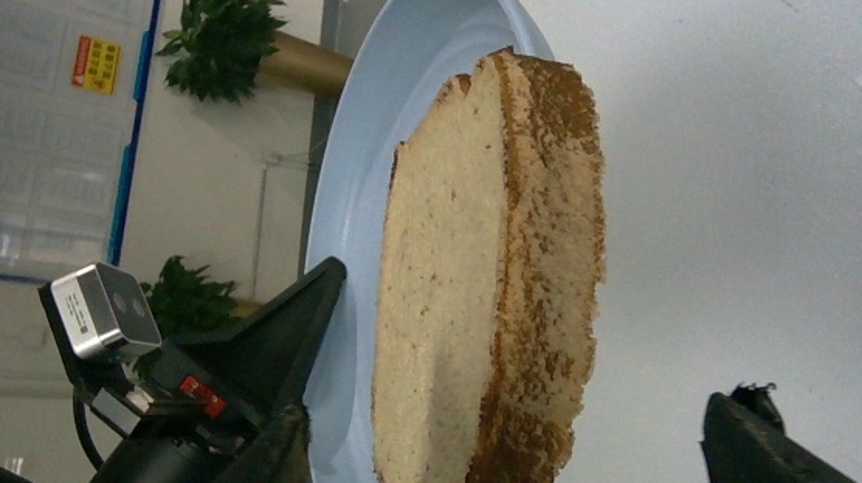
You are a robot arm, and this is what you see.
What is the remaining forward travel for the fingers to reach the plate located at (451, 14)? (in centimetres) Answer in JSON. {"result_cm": 14.4}
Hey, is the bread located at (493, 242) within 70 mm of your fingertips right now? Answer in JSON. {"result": true}
